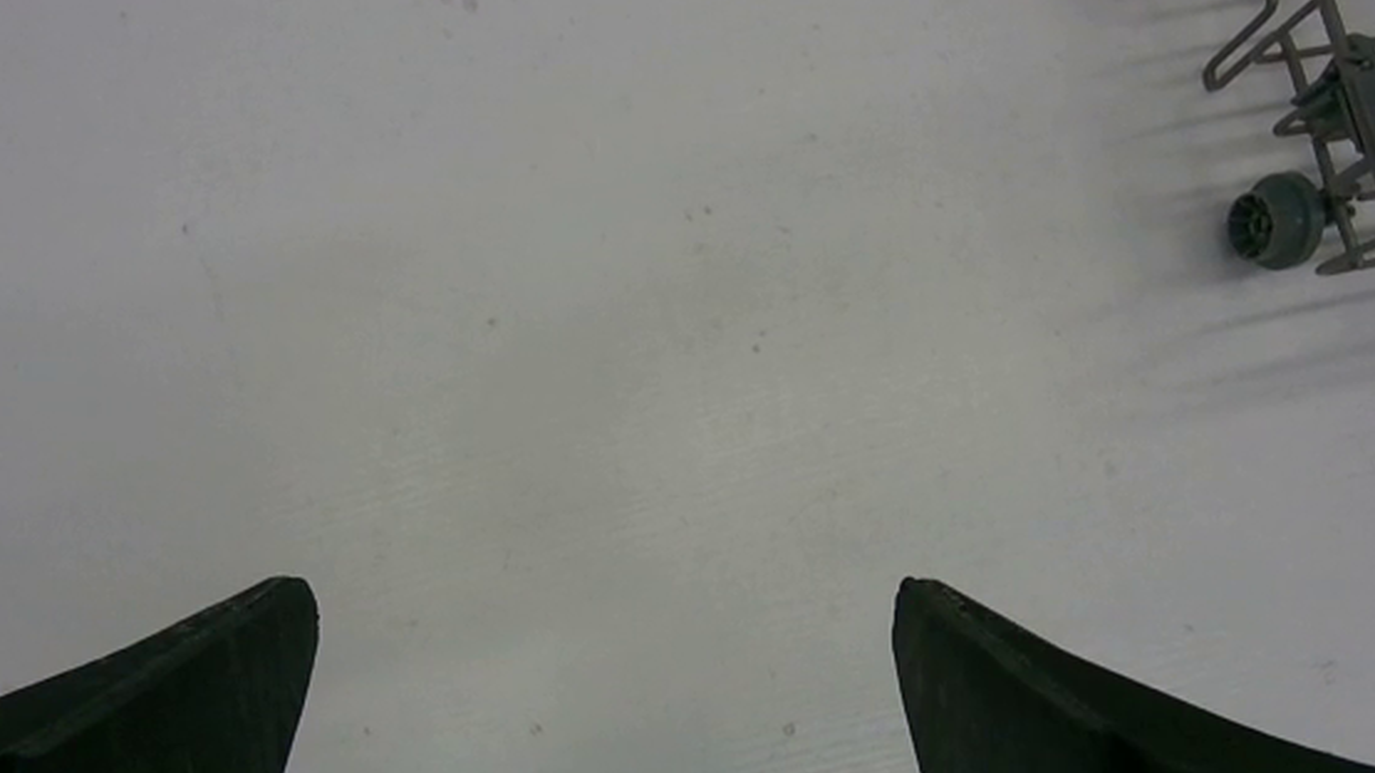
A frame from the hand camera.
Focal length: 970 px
From where the picture was taken, the small wheel seen at 1272,216 is about 34.9 centimetres away.
The real width of the small wheel seen at 1272,216 is roughly 3.2 centimetres.
